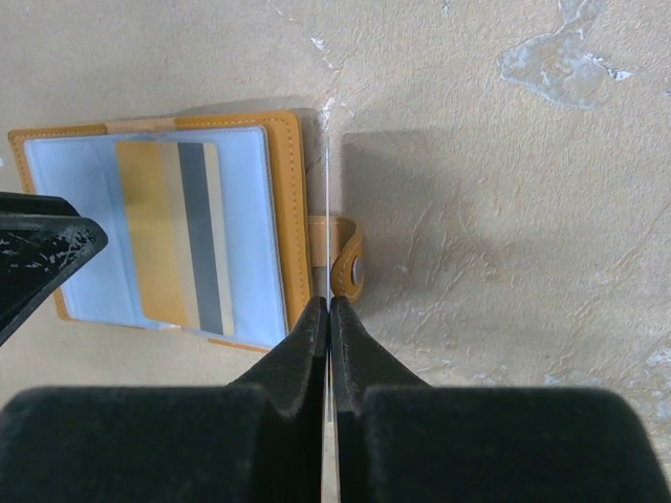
1. Kindly provide the distance between the surface at column 175, row 361 and the surface at column 626, row 93.
0.229 metres
2. what depth is the surface at column 308, row 118 at
0.176 metres
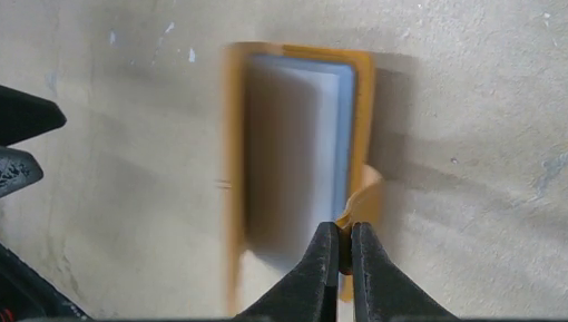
3. Kindly provide the distance between the surface at column 510, row 308 and the surface at column 20, row 62.
0.378 metres
4. what depth is the surface at column 20, row 62 at
0.391 metres
